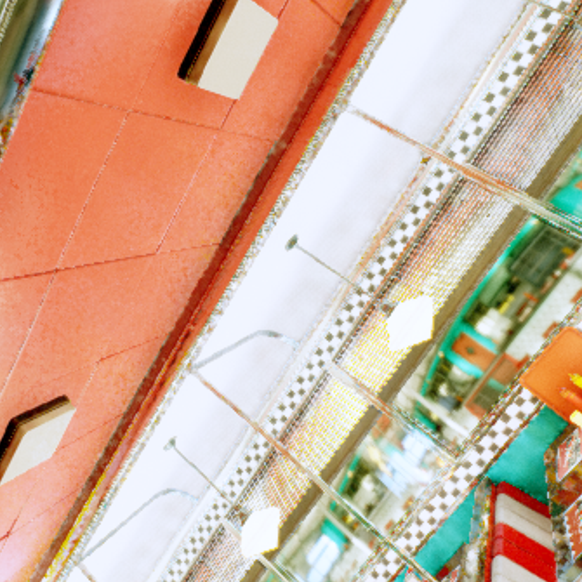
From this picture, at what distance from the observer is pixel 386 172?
15.0 ft

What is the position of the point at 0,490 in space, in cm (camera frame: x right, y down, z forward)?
(-147, 100, 274)

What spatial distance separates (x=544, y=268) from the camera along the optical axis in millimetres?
4515

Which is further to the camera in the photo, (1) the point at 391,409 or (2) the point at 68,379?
(1) the point at 391,409

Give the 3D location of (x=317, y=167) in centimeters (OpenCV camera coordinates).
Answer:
(15, -79, 350)

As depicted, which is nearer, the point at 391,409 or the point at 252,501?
the point at 391,409

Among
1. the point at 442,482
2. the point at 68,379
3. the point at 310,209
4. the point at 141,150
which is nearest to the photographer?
the point at 141,150

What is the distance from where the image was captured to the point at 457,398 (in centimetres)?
489

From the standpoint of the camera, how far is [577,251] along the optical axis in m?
4.43

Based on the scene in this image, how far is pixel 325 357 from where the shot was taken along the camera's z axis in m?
5.17

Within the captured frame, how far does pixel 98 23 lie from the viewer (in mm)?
1395

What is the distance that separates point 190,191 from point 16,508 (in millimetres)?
2072

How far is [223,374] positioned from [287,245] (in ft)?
4.70

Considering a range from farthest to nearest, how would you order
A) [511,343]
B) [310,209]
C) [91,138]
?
[511,343] → [310,209] → [91,138]

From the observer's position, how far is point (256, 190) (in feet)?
10.1

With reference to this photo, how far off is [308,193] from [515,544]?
2.59m

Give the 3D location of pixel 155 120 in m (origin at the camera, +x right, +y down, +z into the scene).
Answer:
(-0.50, -0.62, 1.91)

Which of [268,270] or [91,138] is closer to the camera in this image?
[91,138]

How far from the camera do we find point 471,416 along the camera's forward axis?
4.89 m

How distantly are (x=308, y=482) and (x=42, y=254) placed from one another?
413cm

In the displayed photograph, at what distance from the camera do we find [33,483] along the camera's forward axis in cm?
306

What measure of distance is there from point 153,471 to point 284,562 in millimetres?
1687

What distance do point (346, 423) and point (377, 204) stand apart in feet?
6.34
